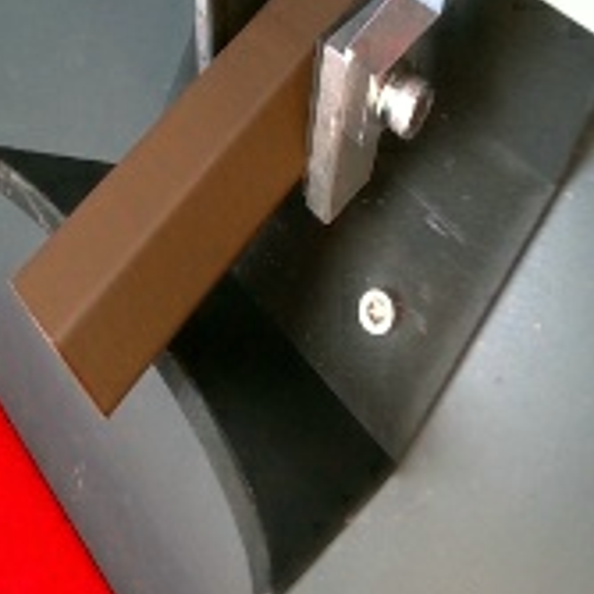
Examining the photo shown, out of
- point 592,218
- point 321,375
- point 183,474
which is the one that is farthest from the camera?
point 183,474

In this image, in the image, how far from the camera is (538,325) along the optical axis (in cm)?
15.1

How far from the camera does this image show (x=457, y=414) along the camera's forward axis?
162 millimetres

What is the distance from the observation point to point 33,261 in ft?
0.368

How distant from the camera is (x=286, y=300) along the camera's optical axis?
0.177 meters

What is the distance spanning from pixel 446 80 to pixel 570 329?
5.7 centimetres

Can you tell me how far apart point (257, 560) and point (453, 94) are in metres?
0.099

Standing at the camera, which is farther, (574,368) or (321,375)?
(321,375)

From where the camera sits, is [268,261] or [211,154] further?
[268,261]

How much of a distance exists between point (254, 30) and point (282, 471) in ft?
0.262

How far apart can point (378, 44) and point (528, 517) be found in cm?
10.2

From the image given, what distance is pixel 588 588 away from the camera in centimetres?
14.9

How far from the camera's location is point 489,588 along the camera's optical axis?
160mm

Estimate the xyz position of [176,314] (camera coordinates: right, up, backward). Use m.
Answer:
(-0.027, -0.003, -0.125)

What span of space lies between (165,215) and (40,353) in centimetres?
16.1

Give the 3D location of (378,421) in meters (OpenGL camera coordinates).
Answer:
(0.023, -0.026, -0.165)

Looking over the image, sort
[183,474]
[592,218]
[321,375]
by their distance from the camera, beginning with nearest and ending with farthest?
[592,218] < [321,375] < [183,474]

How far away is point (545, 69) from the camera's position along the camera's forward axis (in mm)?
125

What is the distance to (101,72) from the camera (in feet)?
0.724

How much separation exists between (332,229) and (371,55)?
61 millimetres

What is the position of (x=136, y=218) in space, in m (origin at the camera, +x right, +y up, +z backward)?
(-0.034, 0.012, -0.115)

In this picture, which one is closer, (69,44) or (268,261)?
(268,261)

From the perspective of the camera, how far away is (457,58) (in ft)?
0.467
